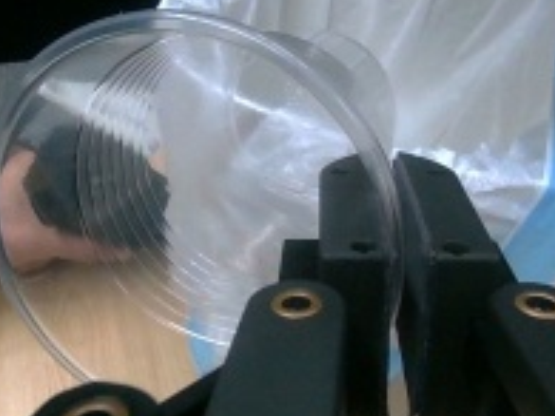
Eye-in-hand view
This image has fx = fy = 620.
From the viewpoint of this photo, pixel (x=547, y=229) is 193 mm away.
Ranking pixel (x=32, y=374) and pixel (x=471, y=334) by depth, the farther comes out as pixel (x=32, y=374).
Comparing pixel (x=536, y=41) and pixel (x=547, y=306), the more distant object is pixel (x=536, y=41).
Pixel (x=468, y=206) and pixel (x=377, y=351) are 26 mm apart.
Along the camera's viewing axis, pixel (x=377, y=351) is 82 mm out.
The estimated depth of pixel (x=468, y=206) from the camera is 90 mm.
